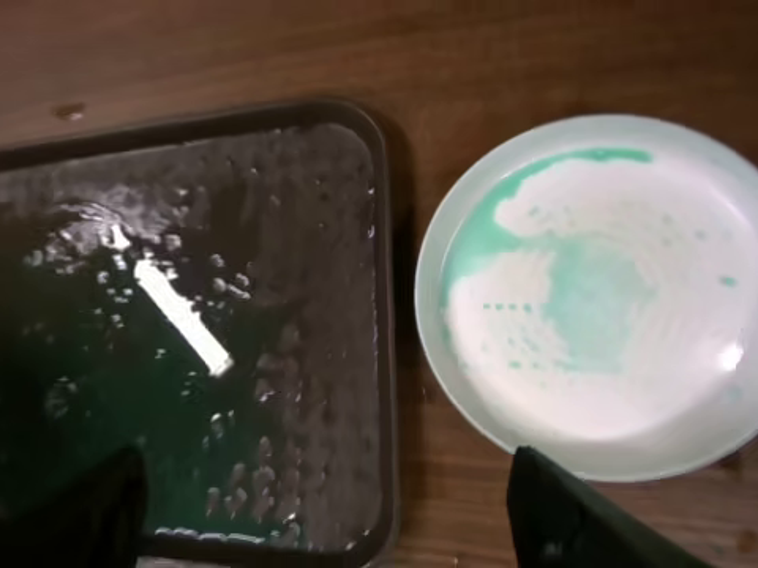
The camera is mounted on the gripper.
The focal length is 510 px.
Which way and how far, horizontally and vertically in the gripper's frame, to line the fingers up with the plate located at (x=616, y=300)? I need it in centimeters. right: 15.5; down: 5.2
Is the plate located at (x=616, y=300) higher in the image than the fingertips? yes
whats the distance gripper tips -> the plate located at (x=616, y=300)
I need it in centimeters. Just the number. 24.0
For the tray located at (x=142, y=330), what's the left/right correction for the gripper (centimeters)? left: 13.2
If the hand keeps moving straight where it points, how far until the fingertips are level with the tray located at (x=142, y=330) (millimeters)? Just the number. 241
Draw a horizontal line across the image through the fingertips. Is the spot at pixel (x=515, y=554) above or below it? below
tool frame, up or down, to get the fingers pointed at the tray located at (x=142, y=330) down
